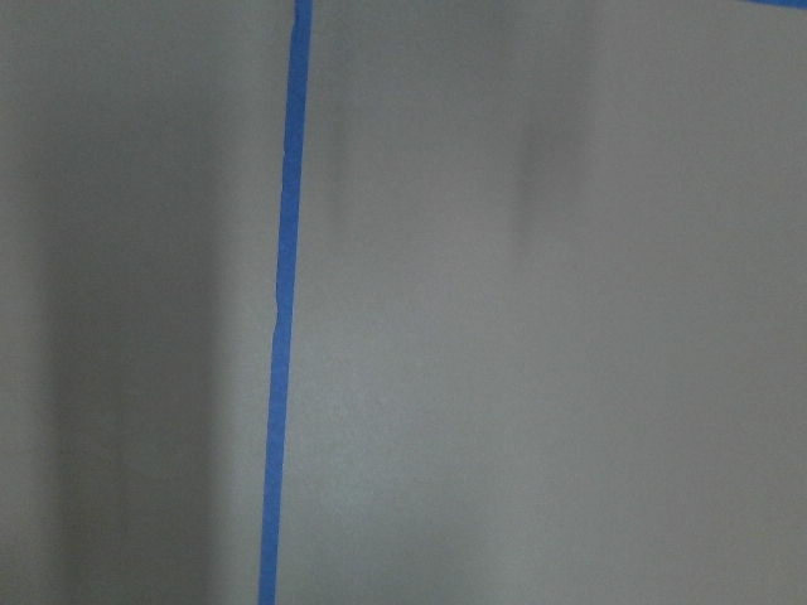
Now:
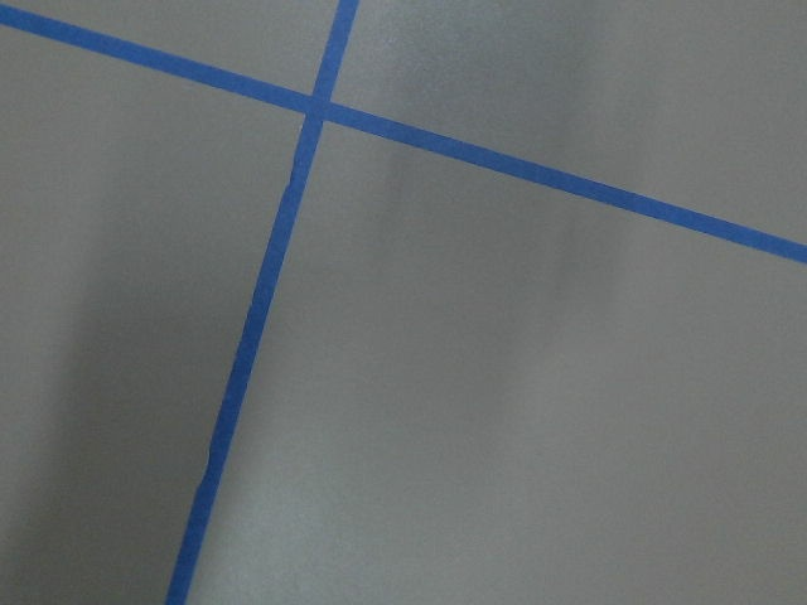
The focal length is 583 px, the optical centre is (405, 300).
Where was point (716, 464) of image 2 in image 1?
[752, 232]
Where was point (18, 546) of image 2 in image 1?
[129, 409]
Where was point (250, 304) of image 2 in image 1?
[283, 154]
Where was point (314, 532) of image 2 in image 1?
[385, 354]
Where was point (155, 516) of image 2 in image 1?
[242, 363]
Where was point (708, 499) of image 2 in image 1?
[745, 267]
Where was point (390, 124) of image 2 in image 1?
out of view
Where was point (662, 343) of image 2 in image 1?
[690, 122]
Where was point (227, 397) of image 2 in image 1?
[281, 247]
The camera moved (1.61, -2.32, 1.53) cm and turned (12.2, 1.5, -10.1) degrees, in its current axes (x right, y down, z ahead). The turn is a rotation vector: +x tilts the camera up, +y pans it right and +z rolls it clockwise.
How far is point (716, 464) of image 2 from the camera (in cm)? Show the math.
In image 1: (752, 232)
Lens distortion: small
With the camera's turn undone = (752, 232) rotated by (-12.2, -1.5, 10.1) degrees = (730, 416)
Parallax in y = 416 - 464 = -48 px
Pixels from centre = 416 - 300 = 116 px
Depth = (focal length * move down - pixels from centre * move ahead) / parallax = (583 * (-2.32) - 116 * 1.53) / (-48) = (-1352.56 - 177.48) / (-48) = -1530.04 / (-48) = 31.9 cm
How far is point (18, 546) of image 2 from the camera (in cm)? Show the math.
In image 1: (129, 409)
Lens distortion: small
With the camera's turn undone = (129, 409) rotated by (-12.2, -1.5, 10.1) degrees = (66, 490)
Parallax in y = 490 - 546 = -56 px
Pixels from centre = 490 - 300 = 190 px
Depth = (focal length * move down - pixels from centre * move ahead) / parallax = (583 * (-2.32) - 190 * 1.53) / (-56) = (-1352.56 - 290.7) / (-56) = -1643.26 / (-56) = 29.3 cm
